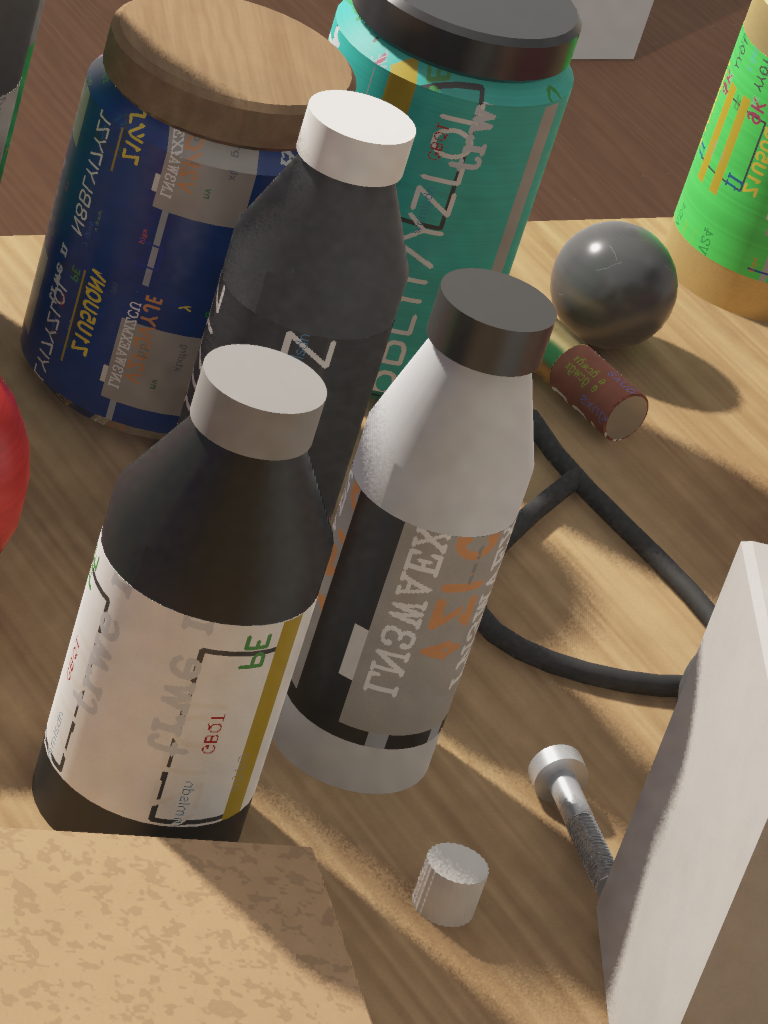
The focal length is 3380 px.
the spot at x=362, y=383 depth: 936 millimeters
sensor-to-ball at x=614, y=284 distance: 1111 millimeters
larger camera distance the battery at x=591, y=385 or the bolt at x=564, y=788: the battery
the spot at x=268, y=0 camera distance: 3655 millimeters
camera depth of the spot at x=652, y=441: 1094 millimeters
